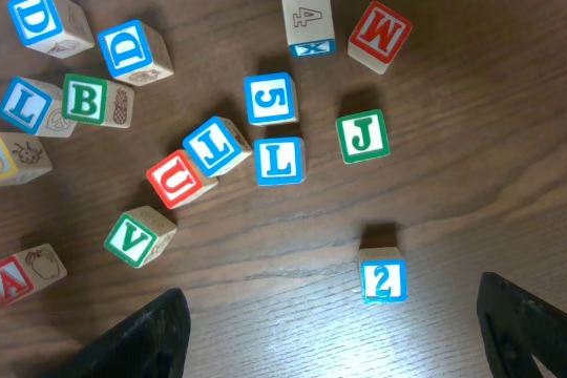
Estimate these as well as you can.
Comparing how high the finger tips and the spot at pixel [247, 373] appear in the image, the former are higher.
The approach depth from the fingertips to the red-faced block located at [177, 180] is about 13.5 cm.
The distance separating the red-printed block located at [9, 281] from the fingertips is 26.7 cm.
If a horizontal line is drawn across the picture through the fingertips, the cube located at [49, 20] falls above it.
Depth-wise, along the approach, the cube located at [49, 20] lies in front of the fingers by 17.1 cm.
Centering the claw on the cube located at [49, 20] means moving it 17.9 cm to the left and 7.9 cm up.
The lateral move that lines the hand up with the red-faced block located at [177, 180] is 9.8 cm to the left.
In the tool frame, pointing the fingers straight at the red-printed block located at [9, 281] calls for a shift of 22.3 cm to the left and 9.0 cm down.
